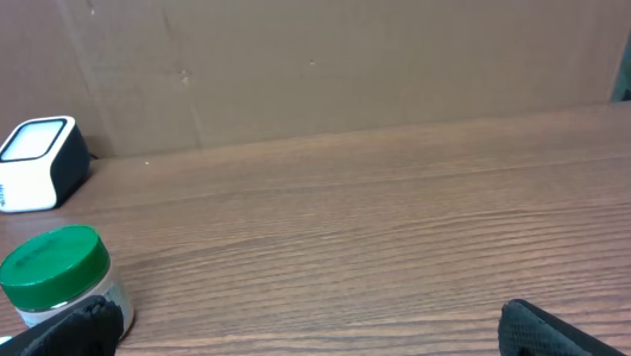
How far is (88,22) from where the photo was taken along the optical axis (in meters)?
0.536

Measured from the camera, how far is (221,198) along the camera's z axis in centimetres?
48.3

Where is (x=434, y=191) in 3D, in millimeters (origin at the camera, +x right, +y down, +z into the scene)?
(137, 15, 445)

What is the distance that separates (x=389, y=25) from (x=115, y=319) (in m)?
0.547

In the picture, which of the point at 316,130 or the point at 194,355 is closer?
the point at 194,355

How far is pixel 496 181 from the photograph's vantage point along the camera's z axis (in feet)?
1.470

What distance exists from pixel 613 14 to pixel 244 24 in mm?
537

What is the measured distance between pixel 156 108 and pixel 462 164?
1.508ft

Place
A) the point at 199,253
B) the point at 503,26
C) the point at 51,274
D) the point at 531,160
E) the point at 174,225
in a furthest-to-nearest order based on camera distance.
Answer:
the point at 503,26 → the point at 531,160 → the point at 174,225 → the point at 199,253 → the point at 51,274

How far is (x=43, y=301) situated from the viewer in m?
0.257

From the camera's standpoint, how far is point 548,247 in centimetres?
34.5

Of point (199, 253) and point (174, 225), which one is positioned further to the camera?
point (174, 225)

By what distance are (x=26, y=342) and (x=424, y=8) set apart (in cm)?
58.2

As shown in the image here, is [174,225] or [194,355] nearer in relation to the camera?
[194,355]

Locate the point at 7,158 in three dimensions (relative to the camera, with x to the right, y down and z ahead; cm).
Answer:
(-40.3, -2.5, 50.0)

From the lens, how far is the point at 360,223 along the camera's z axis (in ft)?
1.335

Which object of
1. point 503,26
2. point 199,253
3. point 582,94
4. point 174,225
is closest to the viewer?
point 199,253

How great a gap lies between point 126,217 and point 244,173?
15.7 cm

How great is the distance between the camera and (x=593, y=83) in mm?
602

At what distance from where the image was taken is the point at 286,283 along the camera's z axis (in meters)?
0.342

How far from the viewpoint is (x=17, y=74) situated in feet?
1.869

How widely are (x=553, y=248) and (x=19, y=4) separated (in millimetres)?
711

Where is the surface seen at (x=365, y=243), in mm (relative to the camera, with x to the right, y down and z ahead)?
(49, 64, 377)
